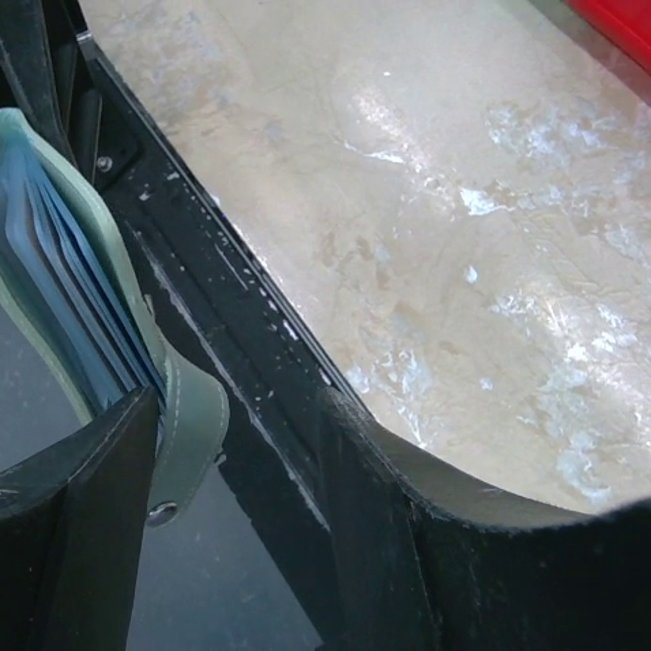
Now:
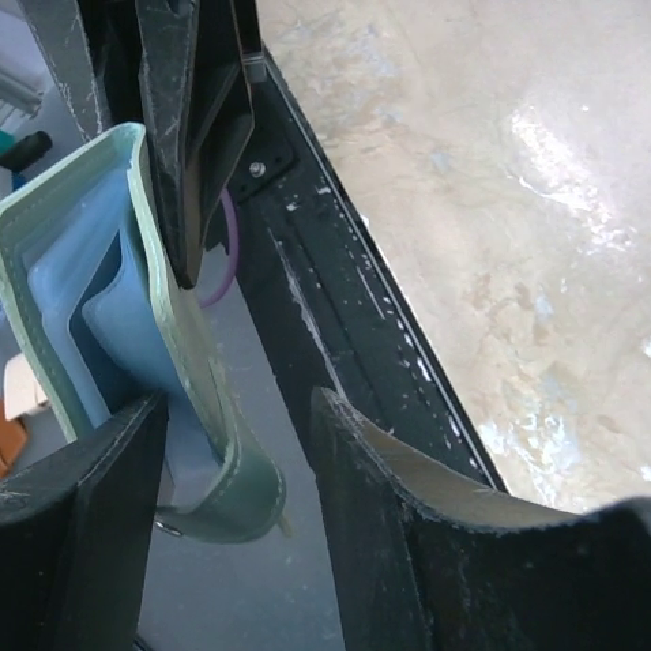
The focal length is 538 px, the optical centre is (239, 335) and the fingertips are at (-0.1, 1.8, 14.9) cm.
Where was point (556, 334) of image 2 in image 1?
[395, 277]
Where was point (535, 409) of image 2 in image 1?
[390, 347]
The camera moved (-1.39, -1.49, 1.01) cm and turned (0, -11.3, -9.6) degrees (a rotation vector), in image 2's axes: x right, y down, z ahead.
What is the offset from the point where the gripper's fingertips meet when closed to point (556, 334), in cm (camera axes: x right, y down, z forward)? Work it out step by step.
Same point in image 1: (395, 277)
Lens distortion: small, but the shift is too small to rely on once the turn is undone
Depth ≈ 32.7 cm
Right of the camera ≈ 19.5 cm
Down from the camera ≈ -0.1 cm
From the fingertips = (right, down, depth) - fingertips = (19.5, -0.1, 32.7) - (-0.1, 1.8, 14.9) = (19.6, -1.9, 17.8) cm
Between the fingers? no
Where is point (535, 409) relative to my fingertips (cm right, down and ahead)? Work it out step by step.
Same point in image 1: (390, 347)
Lens distortion: small, but the shift is too small to rely on once the turn is undone
Depth ≈ 32.8 cm
Right of the camera ≈ 18.3 cm
Down from the camera ≈ 4.6 cm
From the fingertips = (right, down, depth) - fingertips = (18.3, 4.6, 32.8) - (-0.1, 1.8, 14.9) = (18.4, 2.8, 17.9) cm
Between the fingers? no
